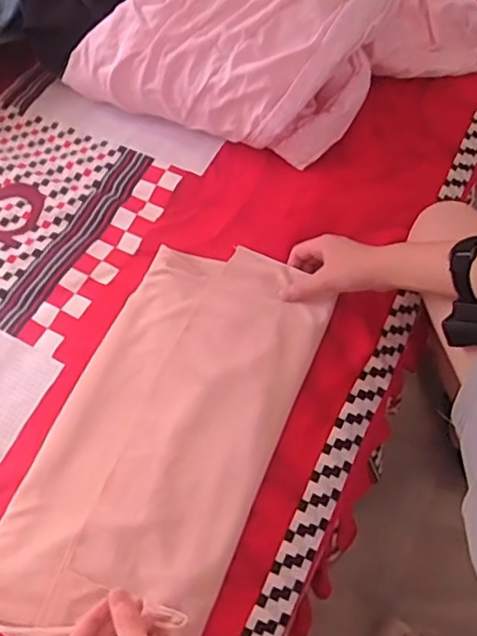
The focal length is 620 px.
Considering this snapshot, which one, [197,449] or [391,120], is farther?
[391,120]

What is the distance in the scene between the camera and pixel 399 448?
1.107m

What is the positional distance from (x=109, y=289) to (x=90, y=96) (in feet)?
1.040

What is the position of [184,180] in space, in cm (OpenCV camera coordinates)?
(-7.0, -18.2, 80.5)

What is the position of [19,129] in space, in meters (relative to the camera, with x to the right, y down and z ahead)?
(-0.319, -0.274, 0.890)

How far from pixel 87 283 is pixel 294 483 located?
334 mm

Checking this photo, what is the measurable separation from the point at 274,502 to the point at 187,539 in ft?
0.313

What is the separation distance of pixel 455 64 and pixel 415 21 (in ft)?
0.276

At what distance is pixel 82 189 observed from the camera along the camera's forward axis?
2.690 feet

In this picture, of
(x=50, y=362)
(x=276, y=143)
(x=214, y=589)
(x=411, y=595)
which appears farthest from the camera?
(x=411, y=595)

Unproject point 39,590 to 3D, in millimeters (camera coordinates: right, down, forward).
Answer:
(-176, 241, 579)

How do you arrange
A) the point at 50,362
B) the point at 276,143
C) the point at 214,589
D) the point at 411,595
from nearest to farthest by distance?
1. the point at 214,589
2. the point at 50,362
3. the point at 276,143
4. the point at 411,595

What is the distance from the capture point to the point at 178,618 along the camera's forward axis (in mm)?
567

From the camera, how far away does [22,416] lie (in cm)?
67.9

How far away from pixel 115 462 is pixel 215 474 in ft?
0.331

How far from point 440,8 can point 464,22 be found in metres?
0.041

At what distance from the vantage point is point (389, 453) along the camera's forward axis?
1100 mm

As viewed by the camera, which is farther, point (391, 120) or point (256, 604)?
point (391, 120)

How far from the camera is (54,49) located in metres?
0.836

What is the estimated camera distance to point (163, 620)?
22.45 inches

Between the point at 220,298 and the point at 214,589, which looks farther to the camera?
the point at 220,298

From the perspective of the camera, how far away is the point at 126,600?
53.5cm

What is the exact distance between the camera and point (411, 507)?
3.500ft
